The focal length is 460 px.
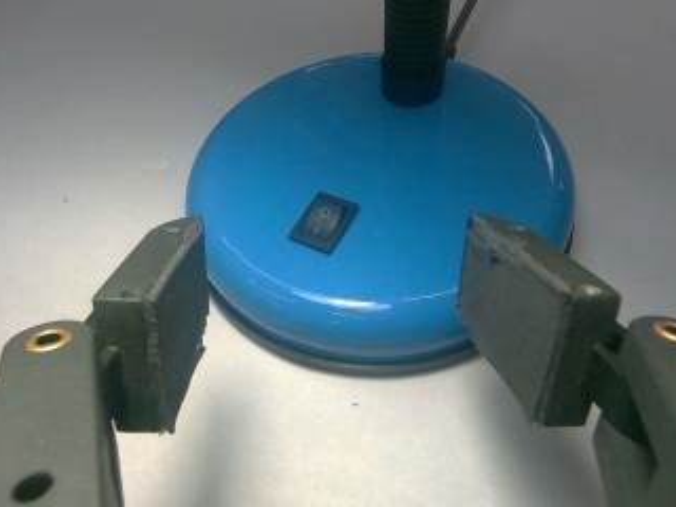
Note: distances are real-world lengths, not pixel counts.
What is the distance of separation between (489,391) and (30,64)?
307mm

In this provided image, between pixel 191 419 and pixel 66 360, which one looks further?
pixel 191 419

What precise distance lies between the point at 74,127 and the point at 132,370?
204mm

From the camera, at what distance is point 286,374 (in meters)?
0.146

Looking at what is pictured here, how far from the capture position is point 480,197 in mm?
151

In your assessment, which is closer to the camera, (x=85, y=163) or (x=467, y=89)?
(x=467, y=89)

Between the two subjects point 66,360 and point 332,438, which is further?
point 332,438

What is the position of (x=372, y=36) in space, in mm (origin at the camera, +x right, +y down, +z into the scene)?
(18, -117, 249)

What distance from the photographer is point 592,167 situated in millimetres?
188

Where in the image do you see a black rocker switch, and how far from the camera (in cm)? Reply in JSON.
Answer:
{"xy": [324, 222], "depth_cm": 14.6}

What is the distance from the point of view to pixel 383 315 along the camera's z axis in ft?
0.436

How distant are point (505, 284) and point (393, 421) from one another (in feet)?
0.216

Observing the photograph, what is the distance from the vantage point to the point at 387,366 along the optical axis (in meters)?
0.142

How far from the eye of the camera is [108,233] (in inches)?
7.25

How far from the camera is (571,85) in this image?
216 mm

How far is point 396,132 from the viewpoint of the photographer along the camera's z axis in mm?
170

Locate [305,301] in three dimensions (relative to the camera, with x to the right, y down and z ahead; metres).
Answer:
(-0.010, 0.014, 0.136)

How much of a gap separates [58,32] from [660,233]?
13.64 inches
